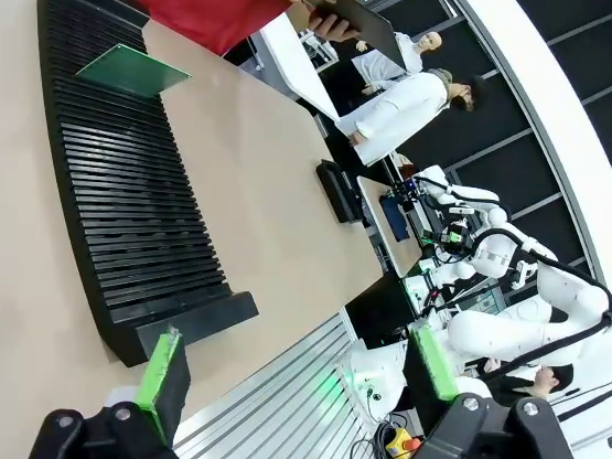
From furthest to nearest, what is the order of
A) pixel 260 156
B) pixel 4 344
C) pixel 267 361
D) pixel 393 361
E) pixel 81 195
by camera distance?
pixel 393 361
pixel 260 156
pixel 267 361
pixel 81 195
pixel 4 344

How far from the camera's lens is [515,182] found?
14.799 ft

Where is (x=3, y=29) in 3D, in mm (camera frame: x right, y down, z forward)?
(-310, -207, 287)

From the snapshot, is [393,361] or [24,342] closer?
[24,342]

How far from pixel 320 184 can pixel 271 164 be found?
0.865ft

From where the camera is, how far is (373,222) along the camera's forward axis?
2065 mm

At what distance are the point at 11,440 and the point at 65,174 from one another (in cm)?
22.5

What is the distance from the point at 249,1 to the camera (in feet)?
2.387

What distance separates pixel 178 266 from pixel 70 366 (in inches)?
6.35

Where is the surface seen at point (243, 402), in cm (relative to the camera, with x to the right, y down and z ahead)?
(-10.7, 29.7, 63.9)

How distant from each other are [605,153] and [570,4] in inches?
80.84

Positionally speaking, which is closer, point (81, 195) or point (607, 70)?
point (81, 195)

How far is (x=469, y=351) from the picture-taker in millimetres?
916

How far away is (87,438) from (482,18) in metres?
5.359

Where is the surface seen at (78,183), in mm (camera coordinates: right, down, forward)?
(-200, -40, 311)

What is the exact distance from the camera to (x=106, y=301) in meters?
0.291

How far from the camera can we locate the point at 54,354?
0.241 metres

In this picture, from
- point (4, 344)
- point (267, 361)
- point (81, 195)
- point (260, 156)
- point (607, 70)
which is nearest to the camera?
point (4, 344)

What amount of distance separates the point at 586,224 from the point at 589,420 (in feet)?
7.423

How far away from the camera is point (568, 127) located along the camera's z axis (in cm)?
388.0

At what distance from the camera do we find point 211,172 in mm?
570

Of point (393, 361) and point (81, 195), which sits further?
point (393, 361)

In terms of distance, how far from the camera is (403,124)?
2.587 meters
